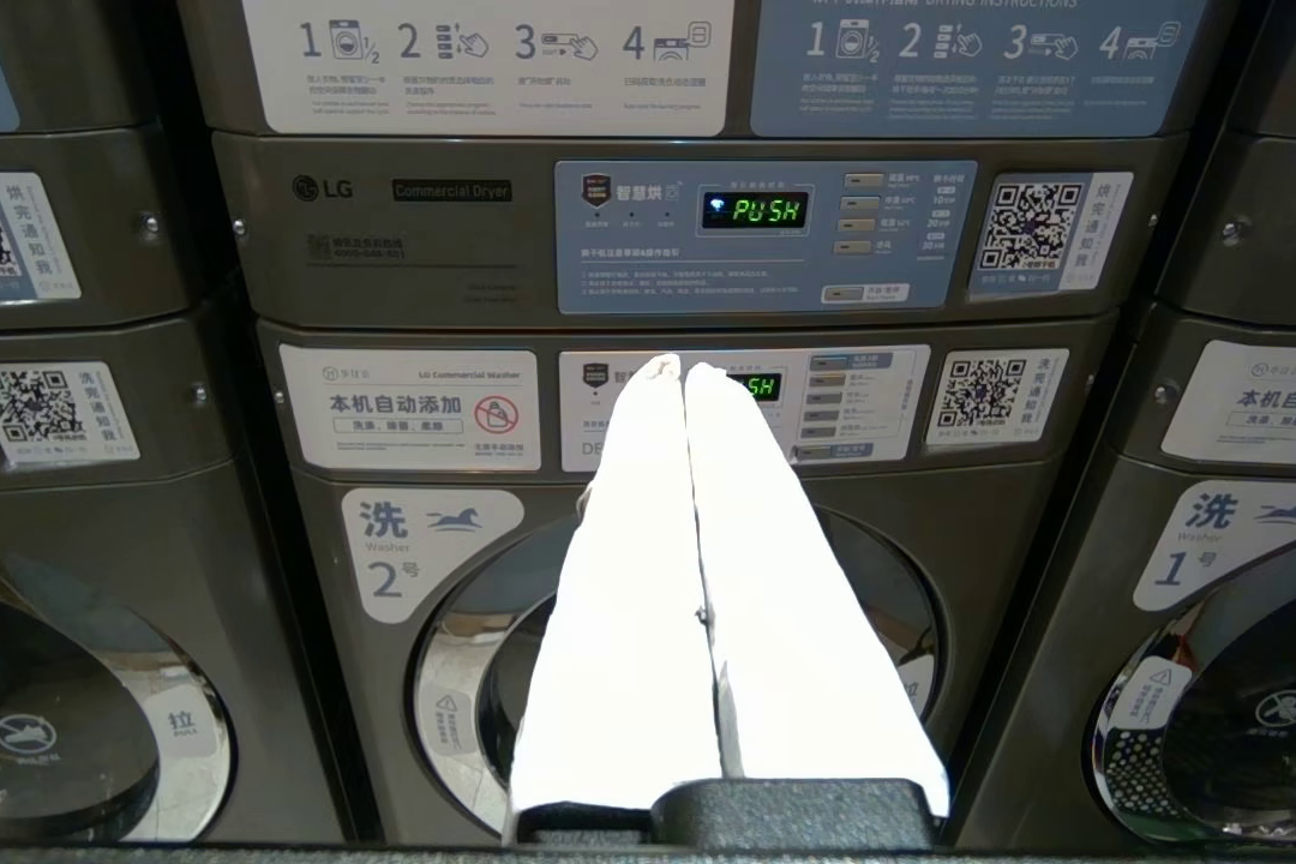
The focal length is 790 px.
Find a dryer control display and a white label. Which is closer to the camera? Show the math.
Dryer control display: pixel (691, 238), depth ≈ 53.2 cm
White label: pixel (377, 67), depth ≈ 47.0 cm
Comparison: 47.0 < 53.2
Answer: white label
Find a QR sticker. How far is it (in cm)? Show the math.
Location: (1027, 232)
Edge pixels: (1032, 182), (1032, 269)
Size in pixels = 269 − 182 = 87 px
Physical size ≈ 6.1 cm
Distance = focal length × physical size ÷ size in pixels = 790 × 6.1 ÷ 87 = 55.4 cm
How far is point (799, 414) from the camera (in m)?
0.613
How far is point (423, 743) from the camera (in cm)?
80.0
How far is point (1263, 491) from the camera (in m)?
0.662
